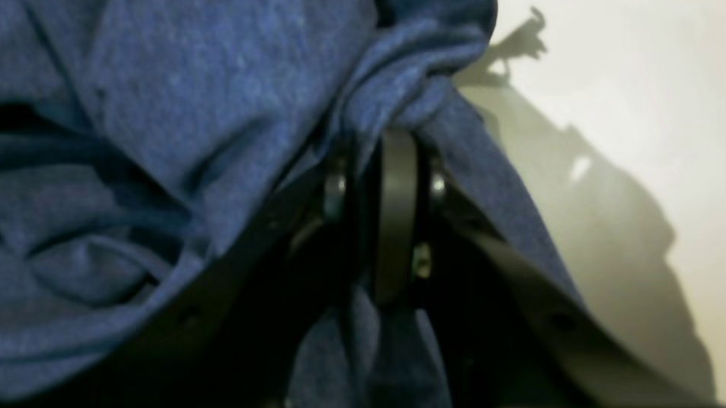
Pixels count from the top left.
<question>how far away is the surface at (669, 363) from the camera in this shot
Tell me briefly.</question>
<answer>The z-distance from the camera to the surface at (669, 363) is 8.1 inches.</answer>
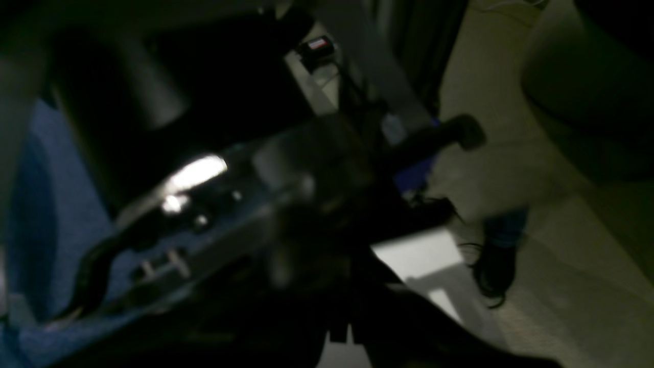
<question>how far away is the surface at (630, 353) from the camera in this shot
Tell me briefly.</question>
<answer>The z-distance from the camera to the surface at (630, 353) is 21.5 inches.</answer>
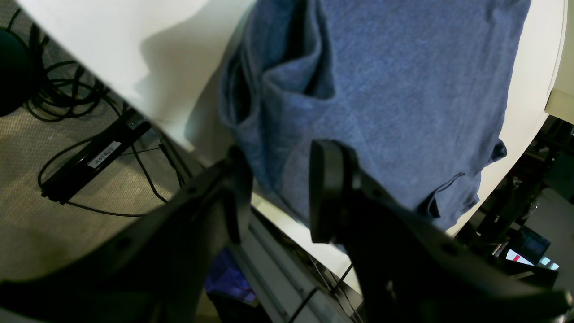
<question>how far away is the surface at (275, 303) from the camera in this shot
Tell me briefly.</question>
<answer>The z-distance from the camera to the surface at (275, 303) is 10.7 inches.</answer>
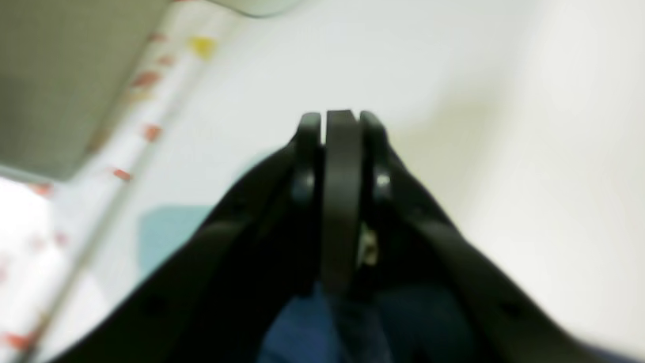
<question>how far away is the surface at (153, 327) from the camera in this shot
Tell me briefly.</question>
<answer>The z-distance from the camera to the surface at (153, 327) is 2.3 inches.</answer>
